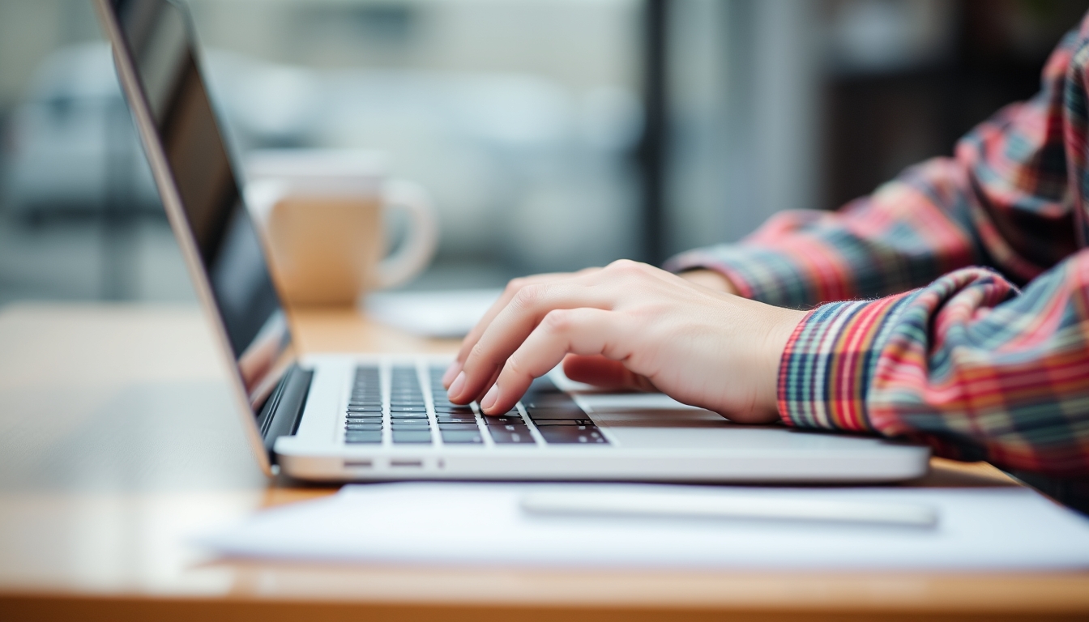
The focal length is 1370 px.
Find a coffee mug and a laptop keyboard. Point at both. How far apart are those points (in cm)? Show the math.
Coffee mug: pixel (335, 223), depth ~ 89.7 cm
Laptop keyboard: pixel (458, 417), depth ~ 53.9 cm
Gap in the image plane ~ 14.2 cm
Depth gap = 89.7 - 53.9 = 35.8 cm
Total distance = sqrt(gap in the image plane**2 + depth gap**2) = sqrt(14.2**2 + 35.8**2) = 38.5 cm
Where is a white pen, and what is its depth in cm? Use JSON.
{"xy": [728, 508], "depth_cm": 45.7}
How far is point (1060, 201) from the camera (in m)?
0.739
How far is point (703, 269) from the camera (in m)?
0.737
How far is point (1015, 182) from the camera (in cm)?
75.3
